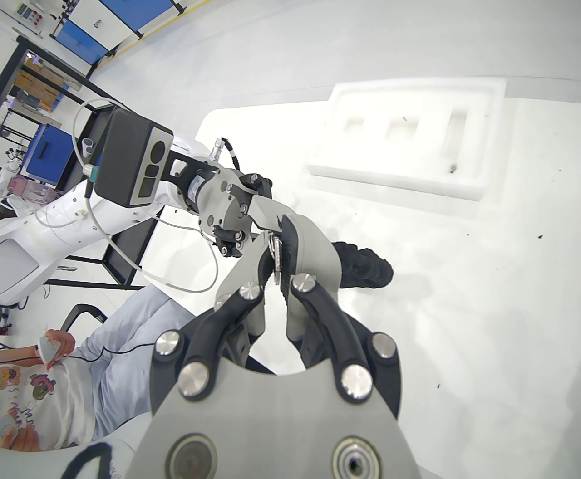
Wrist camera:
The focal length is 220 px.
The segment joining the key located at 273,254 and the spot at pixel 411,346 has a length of 13.2 in.
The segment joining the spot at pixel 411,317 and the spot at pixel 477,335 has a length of 3.5 in.
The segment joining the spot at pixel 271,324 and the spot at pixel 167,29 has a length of 167.6 in.
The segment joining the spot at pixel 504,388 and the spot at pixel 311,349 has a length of 14.8 in.
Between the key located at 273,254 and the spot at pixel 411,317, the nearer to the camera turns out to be the key located at 273,254.
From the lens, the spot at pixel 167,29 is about 114.4 in away.
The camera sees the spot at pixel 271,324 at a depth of 17.2 in.
